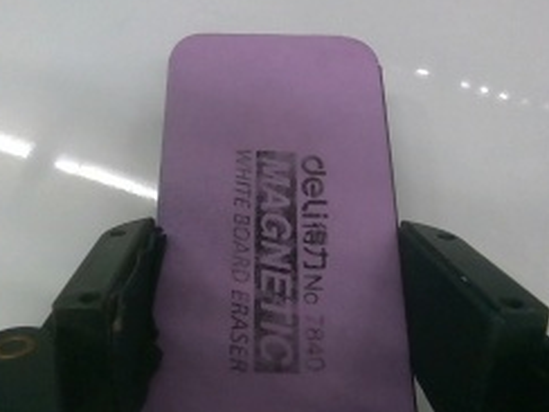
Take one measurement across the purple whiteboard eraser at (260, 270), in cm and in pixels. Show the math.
True span ≈ 4.3 cm
Endpoints: (163, 270), (399, 270)
Span in the image = 399 - 163 = 236 px
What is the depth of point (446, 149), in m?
0.141
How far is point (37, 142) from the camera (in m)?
0.139
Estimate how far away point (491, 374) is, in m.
0.067
